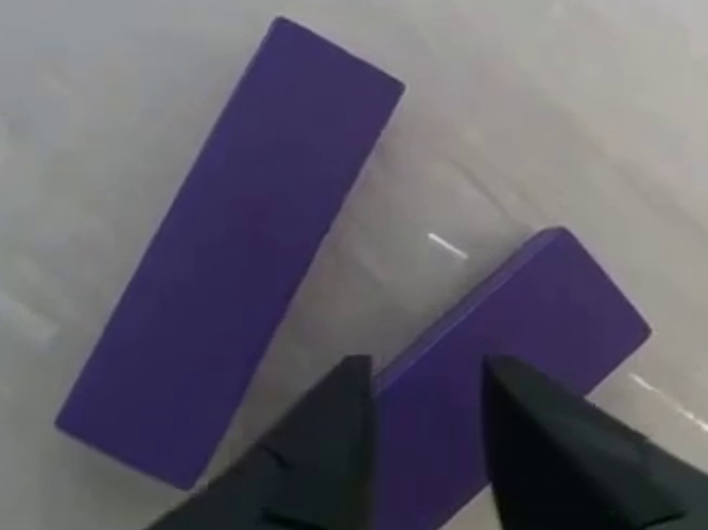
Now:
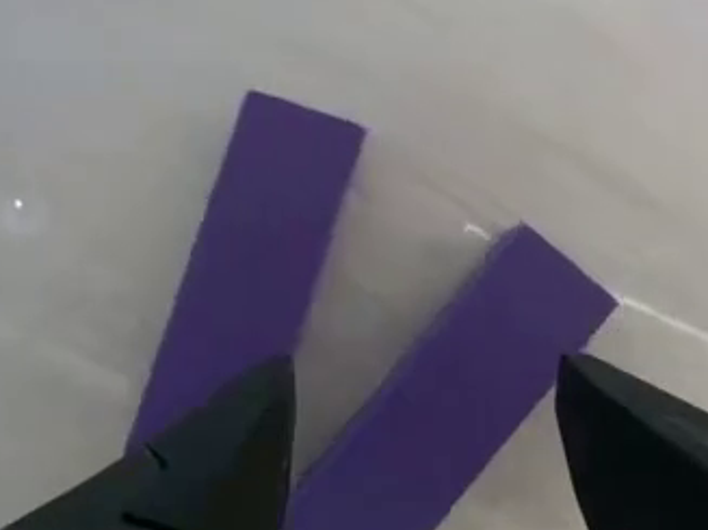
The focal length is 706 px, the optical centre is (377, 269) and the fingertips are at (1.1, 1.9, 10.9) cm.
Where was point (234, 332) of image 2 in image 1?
[211, 296]
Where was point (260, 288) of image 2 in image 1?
[251, 250]
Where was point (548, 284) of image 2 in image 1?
[582, 297]
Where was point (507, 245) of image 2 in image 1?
[542, 247]
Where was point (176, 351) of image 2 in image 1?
[139, 310]
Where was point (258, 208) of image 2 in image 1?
[265, 156]
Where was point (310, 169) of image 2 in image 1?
[334, 119]
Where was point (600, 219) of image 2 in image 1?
[639, 235]
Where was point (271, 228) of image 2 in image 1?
[276, 181]
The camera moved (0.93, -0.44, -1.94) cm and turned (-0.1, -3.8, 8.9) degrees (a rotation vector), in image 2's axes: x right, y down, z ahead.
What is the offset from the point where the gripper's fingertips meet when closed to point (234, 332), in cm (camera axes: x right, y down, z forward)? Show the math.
Match in image 1: (211, 296)
Lens distortion: small
With the camera's turn undone = (211, 296) rotated by (0.1, 3.8, -8.9) degrees = (266, 316)
Parallax in x = 266 - 234 = 32 px
Pixels from centre = 266 - 377 = -111 px
Depth = (focal length * move right - pixels from centre * move ahead) / parallax = (706 * 0.93 - (-111) * (-1.94)) / 32 = (656.58 - 215.34) / 32 = 441.24 / 32 = 13.8 cm
Right of the camera = (x - centre x) * depth / focal length = (234 - 377) * 13.8 / 706 = -2.8 cm
Down from the camera = (y - centre y) * depth / focal length = (332 - 269) * 13.8 / 706 = 1.2 cm
Offset = (right, down, depth) - fingertips = (-2.8, 1.2, 13.8) - (1.1, 1.9, 10.9) = (-3.9, -0.7, 2.9) cm
Between the fingers? no
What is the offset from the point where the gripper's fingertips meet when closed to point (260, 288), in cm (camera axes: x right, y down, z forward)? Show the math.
Match in image 1: (251, 250)
Lens distortion: small
With the camera's turn undone = (251, 250) rotated by (0.1, 3.8, -8.9) degrees = (297, 265)
Parallax in x = 297 - 260 = 37 px
Pixels from centre = 297 - 377 = -80 px
Depth = (focal length * move right - pixels from centre * move ahead) / parallax = (706 * 0.93 - (-80) * (-1.94)) / 37 = (656.58 - 155.2) / 37 = 501.38 / 37 = 13.6 cm
Right of the camera = (x - centre x) * depth / focal length = (260 - 377) * 13.6 / 706 = -2.3 cm
Down from the camera = (y - centre y) * depth / focal length = (288 - 269) * 13.6 / 706 = 0.4 cm
Offset = (right, down, depth) - fingertips = (-2.3, 0.4, 13.6) - (1.1, 1.9, 10.9) = (-3.4, -1.5, 2.7) cm
Between the fingers? no
